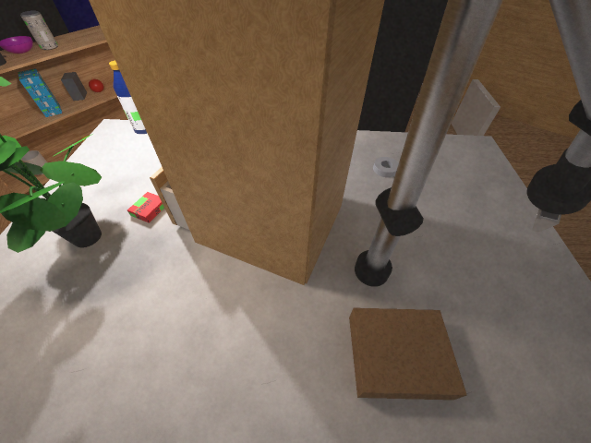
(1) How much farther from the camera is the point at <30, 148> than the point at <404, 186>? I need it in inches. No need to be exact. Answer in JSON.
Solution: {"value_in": 40}
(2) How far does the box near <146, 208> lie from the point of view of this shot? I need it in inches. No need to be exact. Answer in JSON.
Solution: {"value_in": 26}
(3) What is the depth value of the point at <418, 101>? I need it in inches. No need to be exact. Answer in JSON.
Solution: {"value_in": 12}
